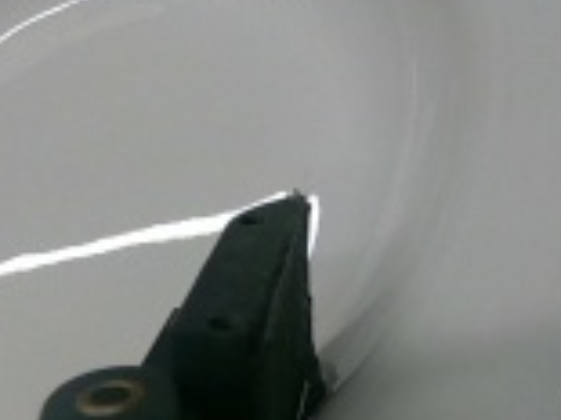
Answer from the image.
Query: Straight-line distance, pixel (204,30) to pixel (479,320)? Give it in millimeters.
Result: about 108 millimeters
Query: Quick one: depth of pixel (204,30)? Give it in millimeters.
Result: about 167 millimeters
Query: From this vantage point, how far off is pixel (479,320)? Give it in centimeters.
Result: about 7.7 centimeters
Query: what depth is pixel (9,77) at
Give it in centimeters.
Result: about 18.1 centimeters
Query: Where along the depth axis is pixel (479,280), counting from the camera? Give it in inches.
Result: about 3.1 inches
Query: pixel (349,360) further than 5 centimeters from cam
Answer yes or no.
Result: yes
